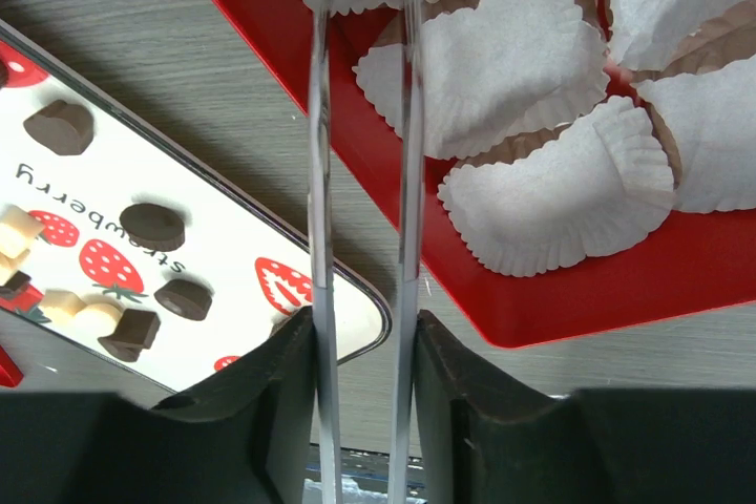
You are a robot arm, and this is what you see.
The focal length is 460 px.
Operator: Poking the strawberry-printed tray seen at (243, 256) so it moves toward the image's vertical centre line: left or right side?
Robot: Left
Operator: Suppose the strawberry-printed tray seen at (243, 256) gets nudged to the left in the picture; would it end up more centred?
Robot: No
